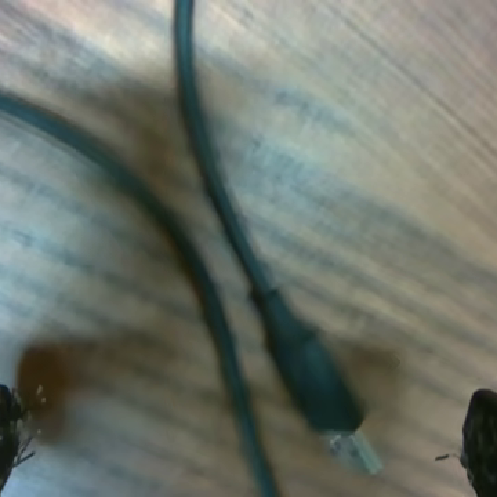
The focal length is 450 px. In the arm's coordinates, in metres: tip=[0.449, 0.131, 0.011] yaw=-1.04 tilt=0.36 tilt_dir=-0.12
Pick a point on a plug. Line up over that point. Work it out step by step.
Plug: pixel (322, 394)
Where the gripper would land: (233, 377)
Error right in the picture ≈ 0.023 m
Error up in the picture ≈ -0.006 m
Picture right, in the arm's axes = (cos(yaw), sin(yaw)) = (cos(-1.04), sin(-1.04)) = (0.506, -0.862)
Picture up, in the arm's axes = (-sin(yaw), cos(yaw)) = (0.862, 0.506)
Move = error right × picture right + error up × picture up = 0.023 × (0.506, -0.862) + (-0.006) × (0.862, 0.506) = (0.006, -0.023) m
Target = tip + move = (0.449, 0.131) + (0.006, -0.023) = (0.455, 0.108) m
Distance to move = √(0.006² + (-0.023)²) = 0.024 m
Lined up already (within 0.02 m)? 0.024 ≥ 0.02, so no
